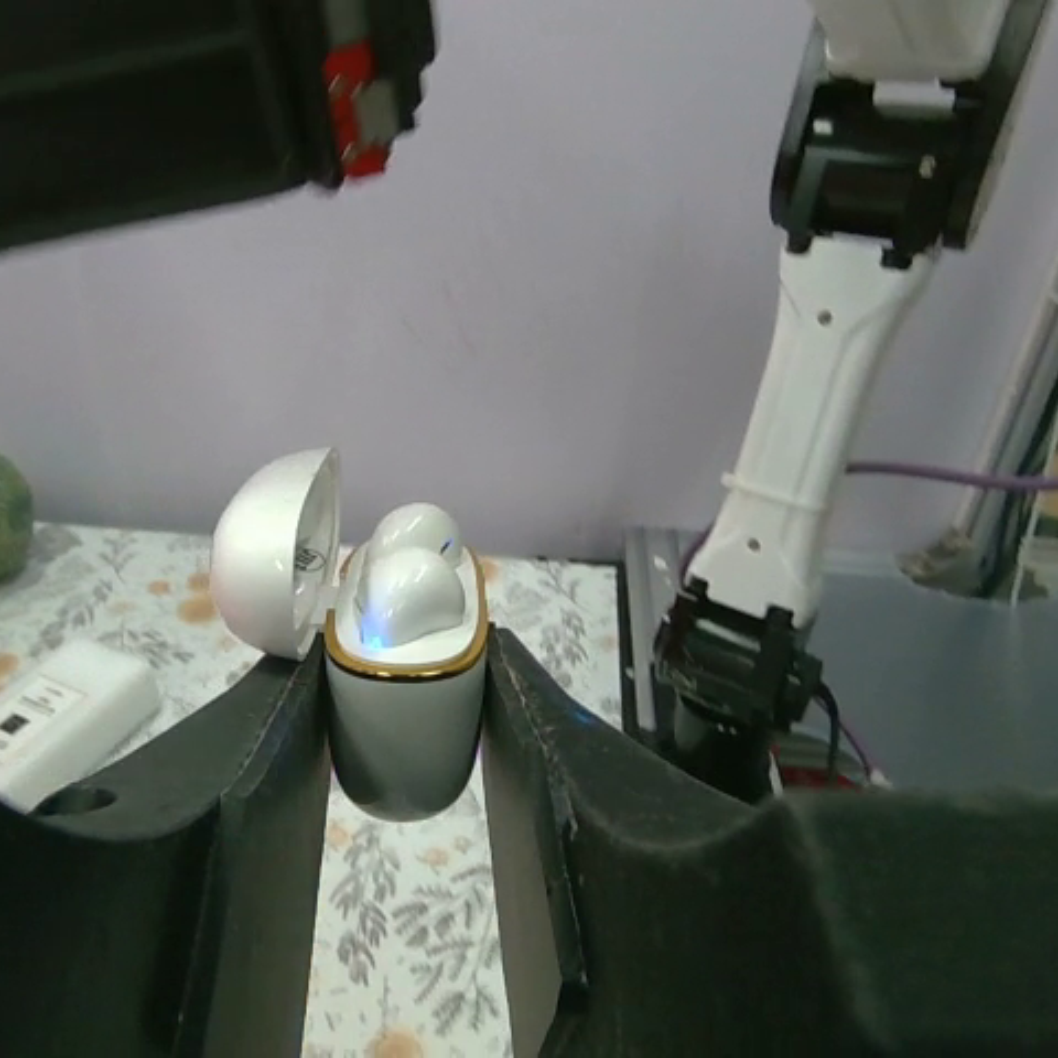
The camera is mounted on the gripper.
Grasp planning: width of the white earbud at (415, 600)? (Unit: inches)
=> 0.6 in
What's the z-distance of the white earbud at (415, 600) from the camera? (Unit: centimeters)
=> 11.8 cm
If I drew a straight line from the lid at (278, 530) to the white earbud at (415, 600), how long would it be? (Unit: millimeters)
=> 21 mm
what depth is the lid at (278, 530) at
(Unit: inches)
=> 4.4 in
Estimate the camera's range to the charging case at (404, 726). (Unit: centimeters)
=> 11.5 cm
